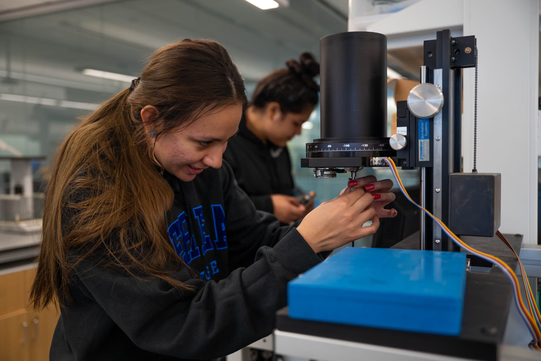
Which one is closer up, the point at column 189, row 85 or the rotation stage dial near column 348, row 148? rotation stage dial near column 348, row 148
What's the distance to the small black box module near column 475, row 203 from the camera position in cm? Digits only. 87.3
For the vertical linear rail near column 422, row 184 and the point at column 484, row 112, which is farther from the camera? point at column 484, row 112
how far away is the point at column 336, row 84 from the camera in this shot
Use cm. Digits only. 95.5
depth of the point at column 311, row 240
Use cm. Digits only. 93.6
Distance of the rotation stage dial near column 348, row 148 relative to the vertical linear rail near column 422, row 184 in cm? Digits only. 13.0
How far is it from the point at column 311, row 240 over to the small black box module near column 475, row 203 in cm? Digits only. 25.5
